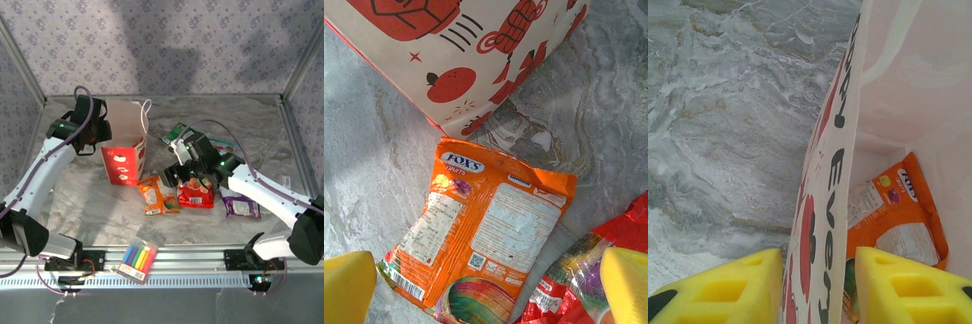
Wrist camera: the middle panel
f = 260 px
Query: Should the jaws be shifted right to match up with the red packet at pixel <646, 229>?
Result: Yes.
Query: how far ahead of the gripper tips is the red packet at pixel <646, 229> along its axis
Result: 7.7 centimeters.
